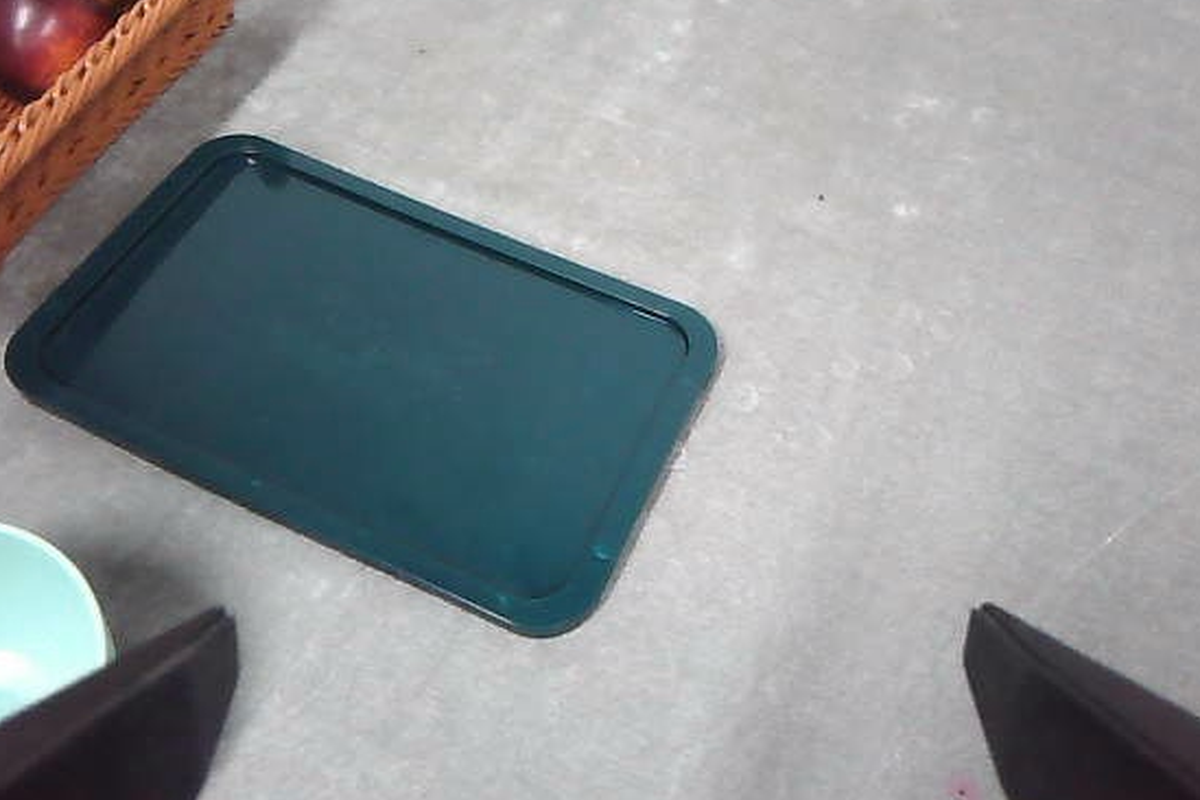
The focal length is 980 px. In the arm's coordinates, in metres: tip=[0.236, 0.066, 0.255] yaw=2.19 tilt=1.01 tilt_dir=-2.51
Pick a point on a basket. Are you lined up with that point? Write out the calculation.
Basket: at (14, 154)
Going straight down, the gripper lands: below the image
Error right in the image ~ -0.238 m
Error up in the image ~ 0.264 m
Image right, in the arm's axes = (cos(yaw), sin(yaw)) = (cos(2.19), sin(2.19)) = (-0.580, 0.814)
Image up, in the arm's axes = (-sin(yaw), cos(yaw)) = (-0.814, -0.580)
Move = error right * image right + error up * image up = -0.238 * (-0.580, 0.814) + 0.264 * (-0.814, -0.580) = (-0.077, -0.347) m
New position = tip + move = (0.236, 0.066) + (-0.077, -0.347) = (0.159, -0.281) m
Distance to move = sqrt((-0.077)**2 + (-0.347)**2) = 0.355 m
Lined up (within 0.02 m)? 0.355 >= 0.02, so no
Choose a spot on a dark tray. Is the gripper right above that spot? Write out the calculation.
Dark tray: at (366, 370)
Going straight down, the gripper lands: below the image
Error right in the image ~ -0.102 m
Error up in the image ~ 0.209 m
Image right, in the arm's axes = (cos(yaw), sin(yaw)) = (cos(2.19), sin(2.19)) = (-0.580, 0.814)
Image up, in the arm's axes = (-sin(yaw), cos(yaw)) = (-0.814, -0.580)
Move = error right * image right + error up * image up = -0.102 * (-0.580, 0.814) + 0.209 * (-0.814, -0.580) = (-0.111, -0.204) m
New position = tip + move = (0.236, 0.066) + (-0.111, -0.204) = (0.125, -0.138) m
Distance to move = sqrt((-0.111)**2 + (-0.204)**2) = 0.232 m
Lined up (within 0.02 m)? 0.232 >= 0.02, so no
